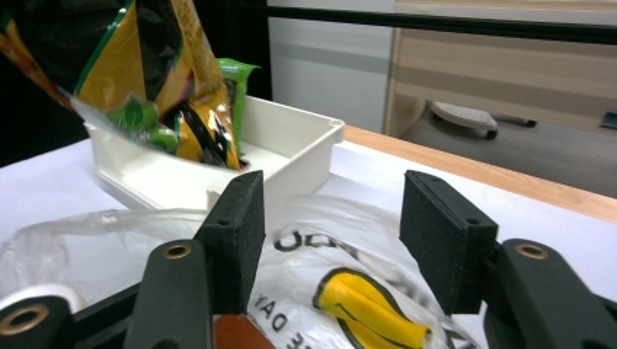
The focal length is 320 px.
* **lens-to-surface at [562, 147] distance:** 1676 millimeters
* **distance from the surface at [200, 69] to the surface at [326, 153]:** 239 millimeters
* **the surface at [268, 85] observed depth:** 1804 millimeters
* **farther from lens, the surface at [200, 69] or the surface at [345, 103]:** The surface at [345, 103]
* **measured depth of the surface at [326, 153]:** 389 millimeters
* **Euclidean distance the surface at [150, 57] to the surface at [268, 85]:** 1728 millimeters
